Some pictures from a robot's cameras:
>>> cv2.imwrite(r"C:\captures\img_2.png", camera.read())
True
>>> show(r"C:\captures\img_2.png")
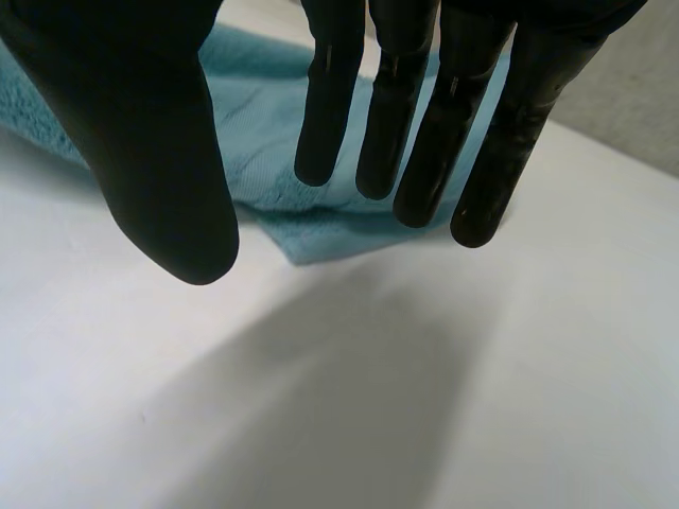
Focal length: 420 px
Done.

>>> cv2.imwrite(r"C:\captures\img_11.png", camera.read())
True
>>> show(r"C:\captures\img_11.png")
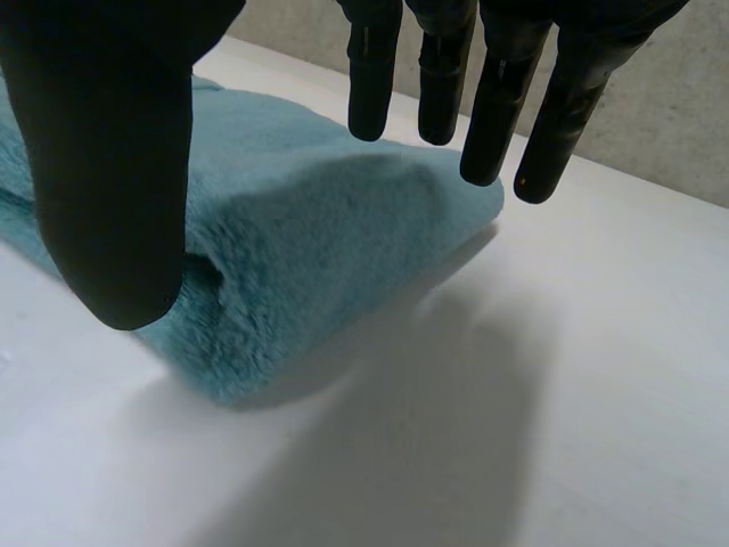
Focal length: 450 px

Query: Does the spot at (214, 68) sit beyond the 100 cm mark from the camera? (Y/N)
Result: N
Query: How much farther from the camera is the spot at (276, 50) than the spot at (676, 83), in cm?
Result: 27.5 cm
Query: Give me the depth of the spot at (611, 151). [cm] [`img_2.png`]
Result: 55.2 cm
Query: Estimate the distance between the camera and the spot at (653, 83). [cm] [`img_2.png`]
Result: 51.9 cm
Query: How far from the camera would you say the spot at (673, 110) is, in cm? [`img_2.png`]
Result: 51.8 cm
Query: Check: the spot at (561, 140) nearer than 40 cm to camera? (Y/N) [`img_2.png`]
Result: N
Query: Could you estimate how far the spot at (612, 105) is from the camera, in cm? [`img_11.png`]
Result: 54.7 cm
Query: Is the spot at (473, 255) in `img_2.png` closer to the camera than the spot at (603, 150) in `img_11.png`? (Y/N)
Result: Y
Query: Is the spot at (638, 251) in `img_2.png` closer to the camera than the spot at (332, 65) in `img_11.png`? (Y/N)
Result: Y
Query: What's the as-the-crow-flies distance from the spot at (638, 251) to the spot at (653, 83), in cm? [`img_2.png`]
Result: 25.8 cm
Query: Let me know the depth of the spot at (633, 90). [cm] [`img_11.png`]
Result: 53.0 cm
